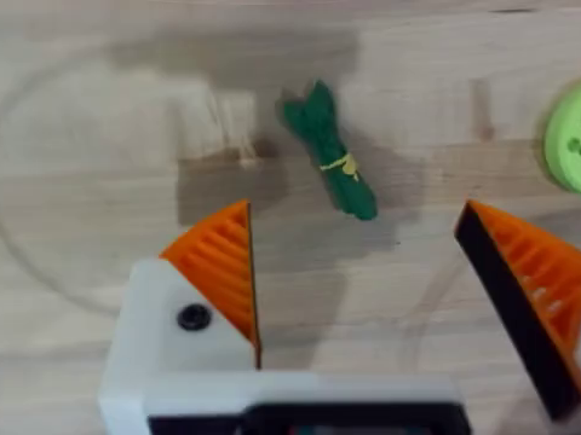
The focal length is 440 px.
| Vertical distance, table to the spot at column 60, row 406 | 0.000 meters. |
